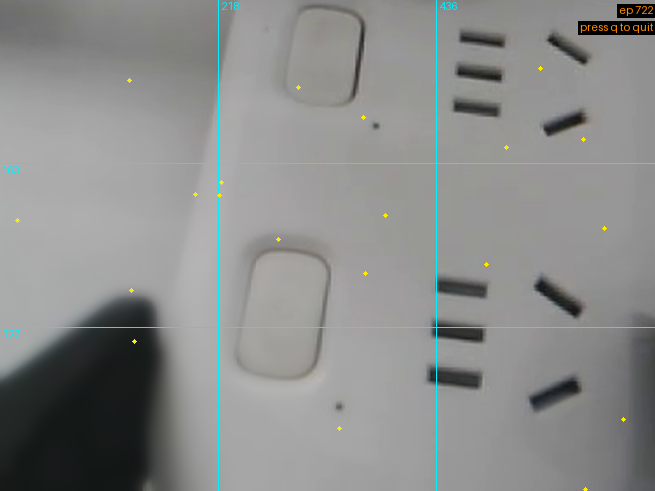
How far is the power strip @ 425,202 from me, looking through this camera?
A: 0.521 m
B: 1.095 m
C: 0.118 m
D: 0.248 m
C
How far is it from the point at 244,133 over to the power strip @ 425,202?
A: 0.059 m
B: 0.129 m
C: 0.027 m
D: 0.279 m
C
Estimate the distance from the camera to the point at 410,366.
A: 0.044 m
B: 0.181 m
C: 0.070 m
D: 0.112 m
D
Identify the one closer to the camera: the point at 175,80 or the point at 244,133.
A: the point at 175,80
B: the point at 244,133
B
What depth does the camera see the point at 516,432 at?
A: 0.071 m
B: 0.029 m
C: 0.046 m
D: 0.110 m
D
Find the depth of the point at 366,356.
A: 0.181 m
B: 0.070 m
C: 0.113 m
C
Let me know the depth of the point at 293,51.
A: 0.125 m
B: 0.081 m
A
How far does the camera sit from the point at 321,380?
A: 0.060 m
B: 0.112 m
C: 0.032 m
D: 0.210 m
B
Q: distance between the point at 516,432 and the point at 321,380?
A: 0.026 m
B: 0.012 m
A
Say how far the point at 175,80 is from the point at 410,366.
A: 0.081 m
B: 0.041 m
A
